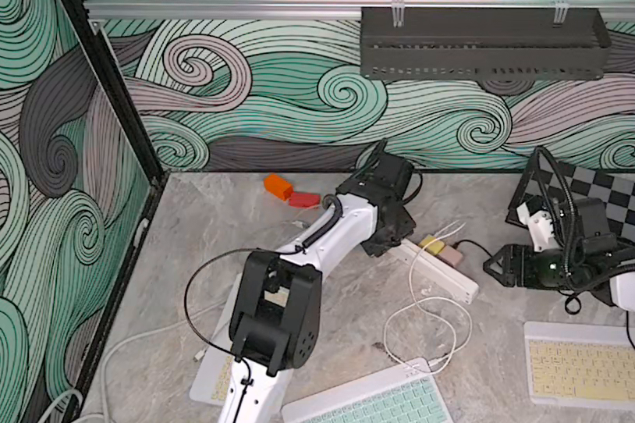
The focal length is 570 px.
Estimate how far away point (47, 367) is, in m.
0.91
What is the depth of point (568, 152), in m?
1.24
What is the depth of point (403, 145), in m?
1.21
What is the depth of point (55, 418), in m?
0.93
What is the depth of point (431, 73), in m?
1.05
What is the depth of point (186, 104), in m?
1.17
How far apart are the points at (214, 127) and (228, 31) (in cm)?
23.1
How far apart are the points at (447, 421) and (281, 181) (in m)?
0.61
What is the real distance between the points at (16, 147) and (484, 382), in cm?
80.0
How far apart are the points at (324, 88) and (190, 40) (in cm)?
26.0
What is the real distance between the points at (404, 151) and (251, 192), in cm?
34.0
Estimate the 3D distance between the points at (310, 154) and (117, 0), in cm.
45.8
